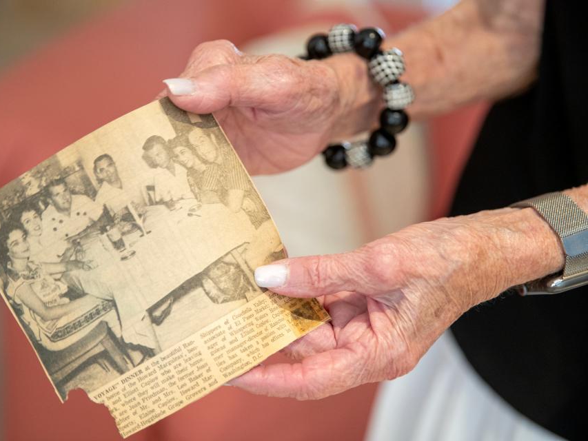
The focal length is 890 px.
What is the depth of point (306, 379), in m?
0.378
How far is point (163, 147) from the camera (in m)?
0.389
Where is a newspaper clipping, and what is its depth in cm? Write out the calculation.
Location: (138, 263)
Edge pixels: (31, 169), (257, 362)
Span in pixels = sqrt((257 - 31)**2 + (362 - 169)**2) = 297 px
True span ~ 12.9 cm
Depth = focal length * true span / span in pixels = 890 * 12.9 / 297 = 38.7 cm
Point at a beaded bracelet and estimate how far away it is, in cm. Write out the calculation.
Location: (382, 75)
Edge pixels: (356, 27), (376, 155)
Span in pixels = sqrt((376 - 356)**2 + (155 - 27)**2) = 130 px
True span ~ 6.9 cm
Depth = focal length * true span / span in pixels = 890 * 6.9 / 130 = 47.2 cm
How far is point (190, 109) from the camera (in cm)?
39.0
